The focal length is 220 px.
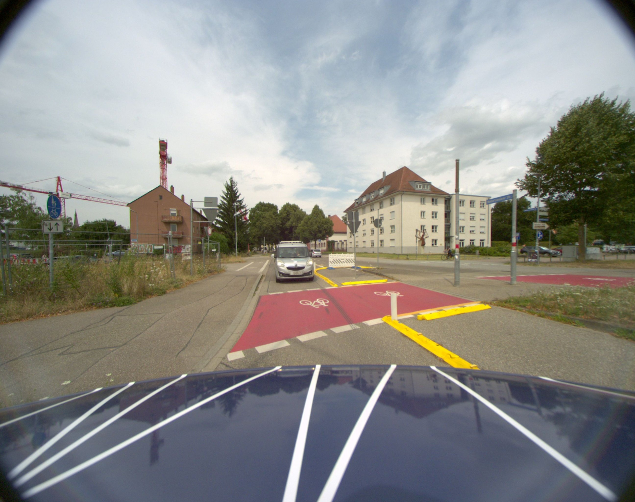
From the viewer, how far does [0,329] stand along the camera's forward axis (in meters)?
4.43

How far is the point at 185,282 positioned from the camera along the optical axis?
920 centimetres

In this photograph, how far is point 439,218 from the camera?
4412 cm

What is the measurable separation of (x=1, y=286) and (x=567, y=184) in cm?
3059

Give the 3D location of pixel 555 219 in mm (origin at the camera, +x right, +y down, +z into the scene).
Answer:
(19124, -2783, 18023)

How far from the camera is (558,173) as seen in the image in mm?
16543

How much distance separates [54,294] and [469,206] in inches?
2233

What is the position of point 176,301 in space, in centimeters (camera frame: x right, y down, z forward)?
(-432, 147, 677)

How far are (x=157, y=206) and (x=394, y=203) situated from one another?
4354 centimetres

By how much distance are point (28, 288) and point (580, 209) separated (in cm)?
2947

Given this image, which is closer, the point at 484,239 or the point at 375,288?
the point at 375,288

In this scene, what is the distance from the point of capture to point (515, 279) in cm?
1023

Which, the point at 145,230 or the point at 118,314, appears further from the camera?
the point at 145,230

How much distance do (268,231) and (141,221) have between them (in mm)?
30310

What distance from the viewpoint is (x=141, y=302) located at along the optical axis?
640 centimetres

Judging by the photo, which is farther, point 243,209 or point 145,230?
point 243,209

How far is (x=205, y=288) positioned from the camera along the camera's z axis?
867cm

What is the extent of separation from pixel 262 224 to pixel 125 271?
60.7 meters

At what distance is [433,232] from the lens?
4389 cm

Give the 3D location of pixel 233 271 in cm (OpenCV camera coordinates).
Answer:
(-655, 136, 1709)

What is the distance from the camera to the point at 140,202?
39043 millimetres

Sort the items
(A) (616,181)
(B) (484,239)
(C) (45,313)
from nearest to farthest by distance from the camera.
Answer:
(C) (45,313) → (A) (616,181) → (B) (484,239)

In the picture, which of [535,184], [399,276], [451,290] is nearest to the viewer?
[451,290]
